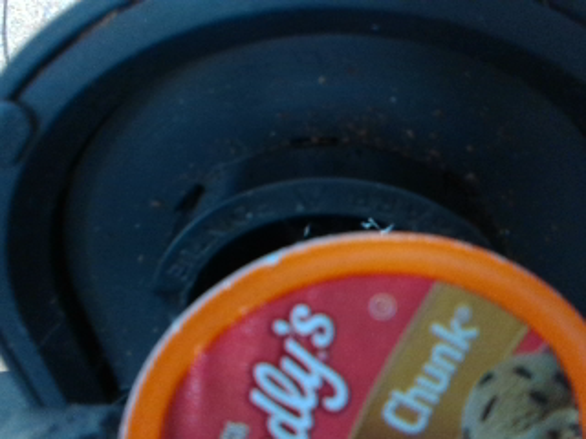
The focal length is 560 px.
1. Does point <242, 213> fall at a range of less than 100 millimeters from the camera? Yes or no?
Yes
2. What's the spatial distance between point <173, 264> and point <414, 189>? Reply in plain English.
Just about 38 millimeters.
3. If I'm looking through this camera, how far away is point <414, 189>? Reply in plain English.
I'd estimate 76 millimeters.
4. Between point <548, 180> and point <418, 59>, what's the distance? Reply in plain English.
Best guess: 27 millimeters.
